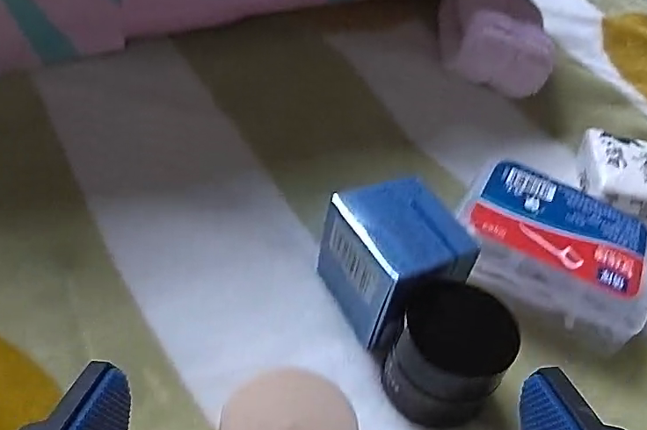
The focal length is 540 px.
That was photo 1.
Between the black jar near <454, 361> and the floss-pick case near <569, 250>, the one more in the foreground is the black jar.
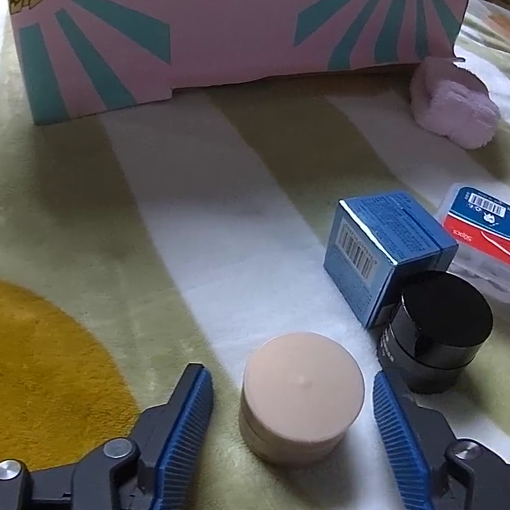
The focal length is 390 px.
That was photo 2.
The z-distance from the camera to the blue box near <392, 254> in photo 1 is 153 millimeters.
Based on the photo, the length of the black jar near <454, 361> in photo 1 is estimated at 44 millimeters.
